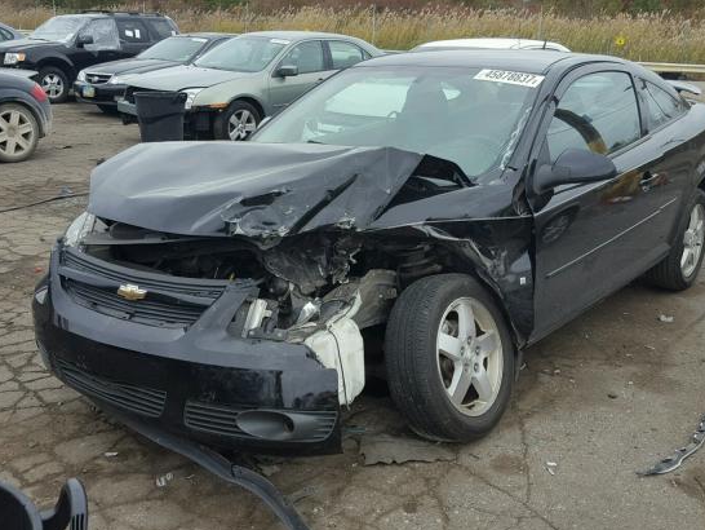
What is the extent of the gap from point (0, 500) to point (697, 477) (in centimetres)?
272

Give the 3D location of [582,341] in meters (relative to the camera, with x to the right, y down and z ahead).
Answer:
(1.30, 0.43, 4.84)

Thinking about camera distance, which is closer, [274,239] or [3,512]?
[3,512]

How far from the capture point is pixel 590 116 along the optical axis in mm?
4566

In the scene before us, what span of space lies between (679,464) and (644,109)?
7.83ft

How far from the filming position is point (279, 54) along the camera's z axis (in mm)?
11387

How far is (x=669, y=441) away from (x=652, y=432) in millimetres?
93

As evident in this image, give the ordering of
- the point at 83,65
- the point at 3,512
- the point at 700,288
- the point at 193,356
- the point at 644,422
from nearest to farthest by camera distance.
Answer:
1. the point at 3,512
2. the point at 193,356
3. the point at 644,422
4. the point at 700,288
5. the point at 83,65

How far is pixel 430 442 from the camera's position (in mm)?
3623

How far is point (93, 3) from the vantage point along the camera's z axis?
40507 millimetres

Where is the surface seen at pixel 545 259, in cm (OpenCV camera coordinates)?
(89, -3, 394)

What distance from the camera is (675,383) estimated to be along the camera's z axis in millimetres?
4333

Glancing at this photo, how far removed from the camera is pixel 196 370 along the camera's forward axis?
3.00 metres

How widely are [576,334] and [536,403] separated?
102 centimetres

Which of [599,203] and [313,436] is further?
[599,203]

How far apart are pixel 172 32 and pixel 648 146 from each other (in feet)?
45.3

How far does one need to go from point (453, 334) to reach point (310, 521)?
1.00 meters

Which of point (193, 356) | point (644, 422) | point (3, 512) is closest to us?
point (3, 512)

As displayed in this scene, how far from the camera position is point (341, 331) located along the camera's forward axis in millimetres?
3172

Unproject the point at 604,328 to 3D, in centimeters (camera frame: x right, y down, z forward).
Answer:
(149, 38, 505)

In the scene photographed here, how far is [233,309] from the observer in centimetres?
310

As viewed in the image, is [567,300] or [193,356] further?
[567,300]

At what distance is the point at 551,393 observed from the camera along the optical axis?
4.18m
